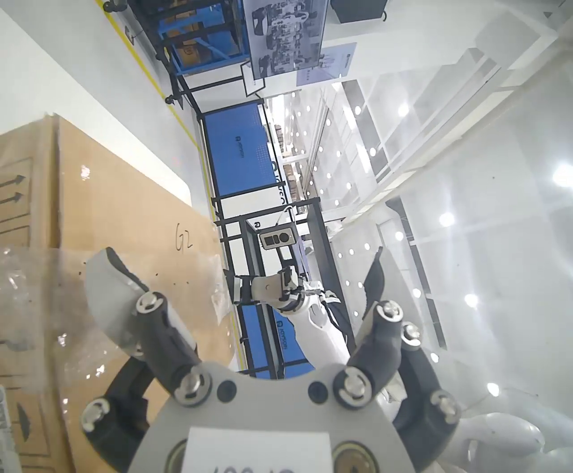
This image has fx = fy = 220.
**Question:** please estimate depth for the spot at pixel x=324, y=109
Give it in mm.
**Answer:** 4679 millimeters.

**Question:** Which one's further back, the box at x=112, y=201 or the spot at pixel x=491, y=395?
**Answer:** I'd go with the spot at pixel x=491, y=395.

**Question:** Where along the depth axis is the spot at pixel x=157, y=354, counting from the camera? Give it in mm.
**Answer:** That's 67 millimeters.

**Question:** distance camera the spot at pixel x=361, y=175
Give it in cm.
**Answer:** Depth: 481.8 centimeters.

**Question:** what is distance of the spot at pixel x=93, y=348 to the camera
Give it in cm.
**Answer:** About 10.7 centimeters.

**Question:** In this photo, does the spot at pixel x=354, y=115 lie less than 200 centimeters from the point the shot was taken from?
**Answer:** No

